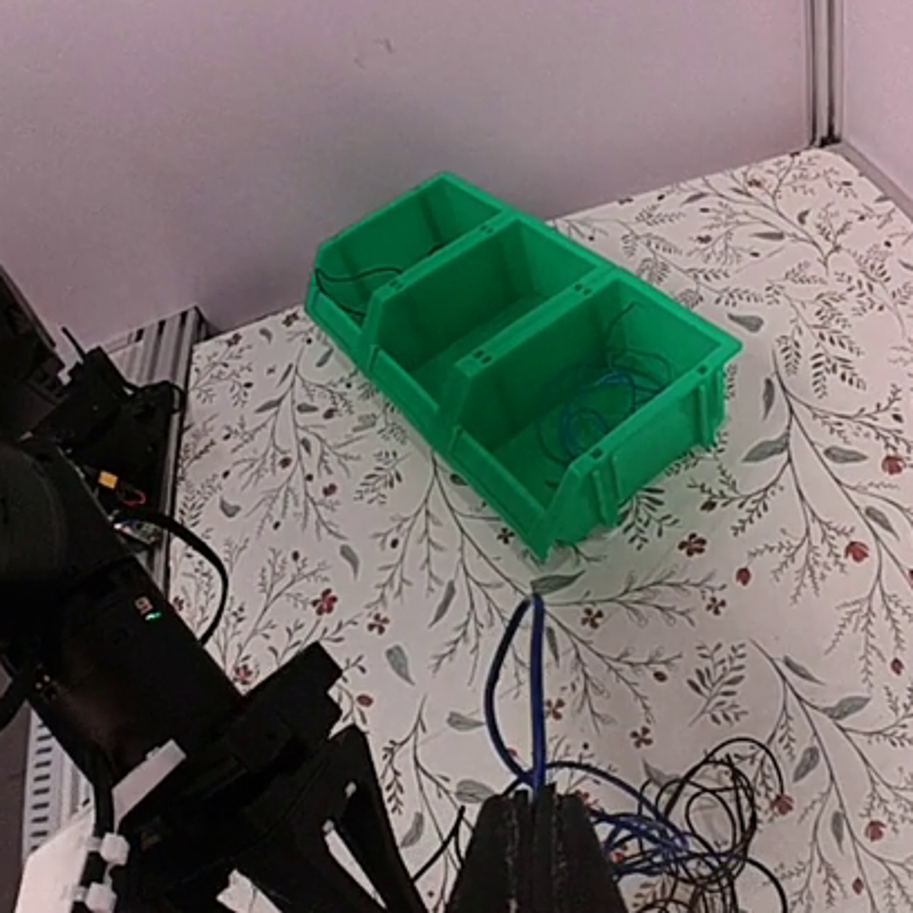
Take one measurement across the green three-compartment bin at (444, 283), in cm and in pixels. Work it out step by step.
True span ≈ 18.7 cm
Edge pixels: (421, 438), (606, 259)
Apparent span = sqrt((606 - 421)^2 + (438 - 259)^2) = 257 px
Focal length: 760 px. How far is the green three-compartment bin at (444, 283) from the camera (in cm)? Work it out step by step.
Distance from the camera = focal length * true span / apparent span = 760 * 18.7 / 257 = 55.3 cm
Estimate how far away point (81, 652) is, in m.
0.180
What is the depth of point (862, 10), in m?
0.617
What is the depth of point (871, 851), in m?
0.329
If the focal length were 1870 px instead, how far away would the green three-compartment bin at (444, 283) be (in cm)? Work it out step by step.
Distance from the camera = focal length * true span / apparent span = 1870 * 18.7 / 257 = 136.1 cm
